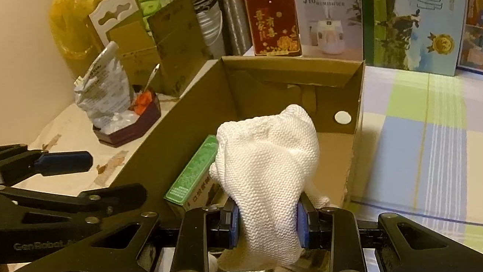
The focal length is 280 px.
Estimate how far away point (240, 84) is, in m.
0.43
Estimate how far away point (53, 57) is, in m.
1.19
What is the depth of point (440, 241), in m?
0.07
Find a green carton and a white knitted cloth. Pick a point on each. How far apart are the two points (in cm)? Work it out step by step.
Green carton: pixel (191, 175), depth ≈ 33.4 cm
White knitted cloth: pixel (269, 159), depth ≈ 13.2 cm
Gap in the image plane ≈ 10.4 cm
Depth gap = 33.4 - 13.2 = 20.2 cm
Total distance = √(gap in the image plane² + depth gap²) = √(10.4² + 20.2²) = 22.7 cm
